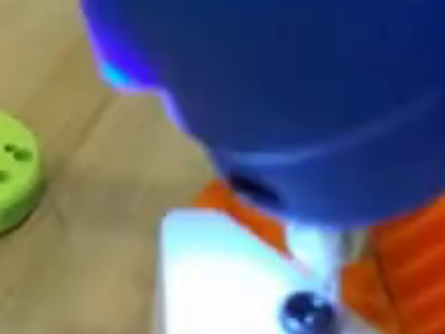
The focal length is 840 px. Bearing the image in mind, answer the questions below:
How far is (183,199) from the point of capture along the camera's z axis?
1.400 ft

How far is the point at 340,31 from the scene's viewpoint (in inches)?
3.81

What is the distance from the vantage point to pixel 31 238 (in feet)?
1.281

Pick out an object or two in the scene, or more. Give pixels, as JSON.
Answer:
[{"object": "dark screw", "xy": [312, 314]}]

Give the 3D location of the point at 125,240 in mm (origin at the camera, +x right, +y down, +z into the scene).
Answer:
(-46, 35, 399)

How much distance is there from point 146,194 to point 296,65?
1.078ft

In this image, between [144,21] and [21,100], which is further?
[21,100]

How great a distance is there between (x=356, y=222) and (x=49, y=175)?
31.9 cm

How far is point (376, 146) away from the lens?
110 mm

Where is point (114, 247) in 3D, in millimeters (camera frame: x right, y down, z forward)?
(-51, 38, 393)

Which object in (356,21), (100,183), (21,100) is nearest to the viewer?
(356,21)

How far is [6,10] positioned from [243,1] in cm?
48.4

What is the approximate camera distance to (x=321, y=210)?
123 millimetres

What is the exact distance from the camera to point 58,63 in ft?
1.664

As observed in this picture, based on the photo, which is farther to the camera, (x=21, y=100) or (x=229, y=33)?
(x=21, y=100)

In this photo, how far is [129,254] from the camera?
39.2 cm

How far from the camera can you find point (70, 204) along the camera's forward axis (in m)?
0.413

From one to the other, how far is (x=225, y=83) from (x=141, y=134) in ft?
1.181
